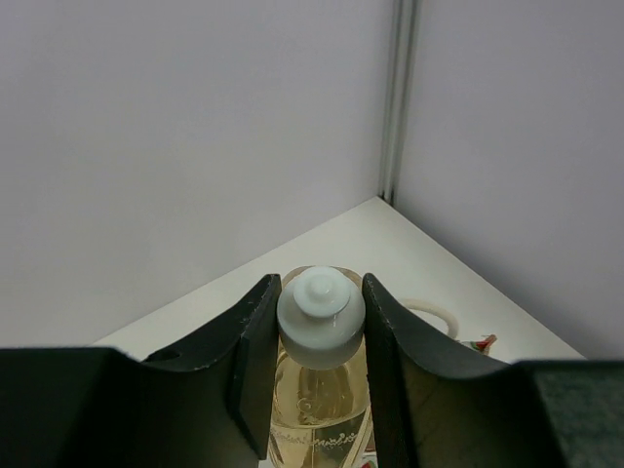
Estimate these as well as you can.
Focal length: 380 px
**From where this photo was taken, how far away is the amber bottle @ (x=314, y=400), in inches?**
5.7 inches

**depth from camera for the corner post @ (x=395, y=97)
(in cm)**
68.7 centimetres

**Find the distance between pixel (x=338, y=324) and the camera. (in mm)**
119 millimetres

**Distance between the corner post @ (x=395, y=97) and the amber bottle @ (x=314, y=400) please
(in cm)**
64.2 centimetres

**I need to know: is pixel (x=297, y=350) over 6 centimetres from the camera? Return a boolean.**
true

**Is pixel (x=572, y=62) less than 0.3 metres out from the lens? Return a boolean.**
false

